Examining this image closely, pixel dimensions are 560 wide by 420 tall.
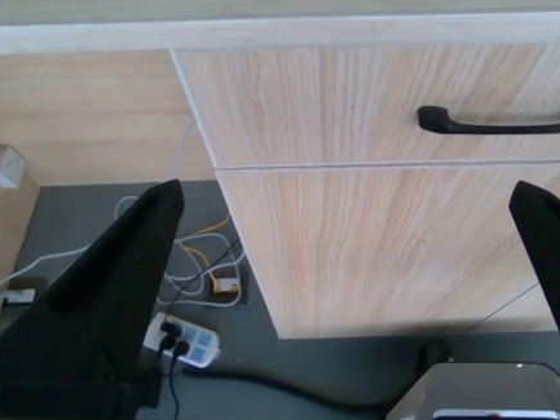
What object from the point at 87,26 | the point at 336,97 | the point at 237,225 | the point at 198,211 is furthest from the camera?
the point at 198,211

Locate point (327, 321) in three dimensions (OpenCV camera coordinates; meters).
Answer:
(0.095, 0.213, 0.831)

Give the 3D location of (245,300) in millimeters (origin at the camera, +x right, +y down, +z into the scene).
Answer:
(-79, 217, 1057)

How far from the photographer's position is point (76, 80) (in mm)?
885

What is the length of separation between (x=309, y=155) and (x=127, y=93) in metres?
0.678

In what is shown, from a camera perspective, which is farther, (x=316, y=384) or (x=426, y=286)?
(x=316, y=384)

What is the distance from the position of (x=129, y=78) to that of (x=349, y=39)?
72.8 centimetres

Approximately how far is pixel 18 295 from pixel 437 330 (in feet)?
3.185

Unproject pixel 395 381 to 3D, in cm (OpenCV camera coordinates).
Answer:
(25.9, 38.4, 95.2)

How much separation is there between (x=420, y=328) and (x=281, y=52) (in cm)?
80.9

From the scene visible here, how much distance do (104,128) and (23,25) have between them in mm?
810

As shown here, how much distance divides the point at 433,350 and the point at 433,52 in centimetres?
87.6

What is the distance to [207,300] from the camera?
3.472 ft

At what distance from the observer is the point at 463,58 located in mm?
256

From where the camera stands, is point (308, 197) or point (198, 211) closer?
point (308, 197)

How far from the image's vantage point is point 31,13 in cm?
24.7

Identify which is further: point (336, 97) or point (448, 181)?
point (448, 181)

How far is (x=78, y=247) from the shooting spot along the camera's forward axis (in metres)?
1.137

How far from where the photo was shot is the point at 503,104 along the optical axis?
0.290 meters

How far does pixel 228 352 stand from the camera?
1.009m

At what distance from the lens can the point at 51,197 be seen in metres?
1.201

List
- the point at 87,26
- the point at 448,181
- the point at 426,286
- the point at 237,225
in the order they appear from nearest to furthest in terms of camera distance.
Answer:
the point at 87,26, the point at 448,181, the point at 237,225, the point at 426,286

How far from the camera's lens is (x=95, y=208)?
1178 millimetres
